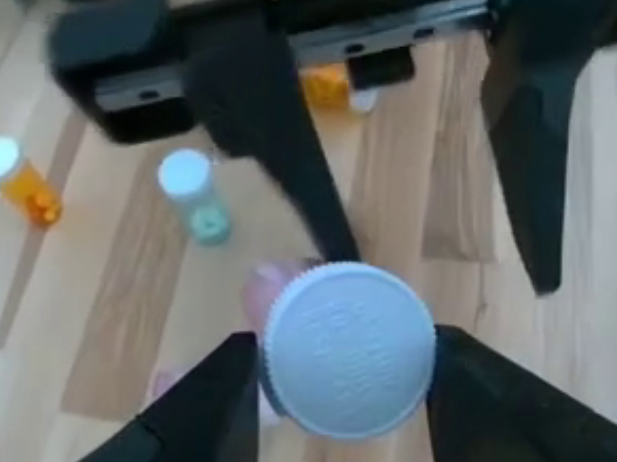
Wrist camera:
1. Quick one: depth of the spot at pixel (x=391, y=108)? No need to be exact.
Around 17in.
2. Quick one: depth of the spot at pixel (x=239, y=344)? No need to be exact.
Around 4in.
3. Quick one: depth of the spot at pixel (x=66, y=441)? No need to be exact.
Around 14in.
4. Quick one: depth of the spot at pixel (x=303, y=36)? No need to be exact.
Around 7in.
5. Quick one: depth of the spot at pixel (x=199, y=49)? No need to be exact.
Around 7in.
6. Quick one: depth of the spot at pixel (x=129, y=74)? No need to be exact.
Around 7in.
